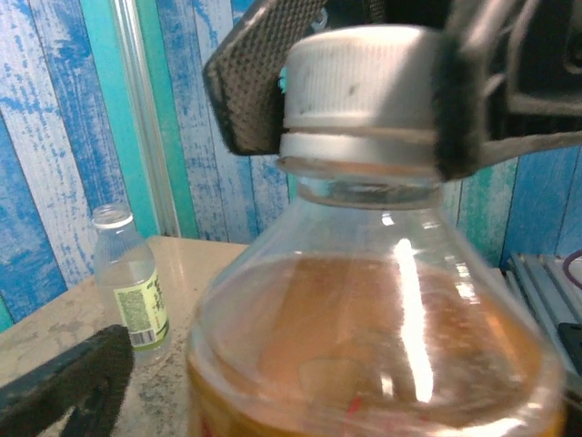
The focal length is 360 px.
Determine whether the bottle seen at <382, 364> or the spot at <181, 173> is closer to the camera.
The bottle seen at <382, 364>.

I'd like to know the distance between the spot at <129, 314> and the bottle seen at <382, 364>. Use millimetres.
403 mm.

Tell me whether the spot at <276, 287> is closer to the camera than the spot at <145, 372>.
Yes.

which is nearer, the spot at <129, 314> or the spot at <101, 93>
The spot at <129, 314>.

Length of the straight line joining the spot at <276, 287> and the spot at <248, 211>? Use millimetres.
729 mm.

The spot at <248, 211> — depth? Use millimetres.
787 mm.

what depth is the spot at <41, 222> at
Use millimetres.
583 mm.

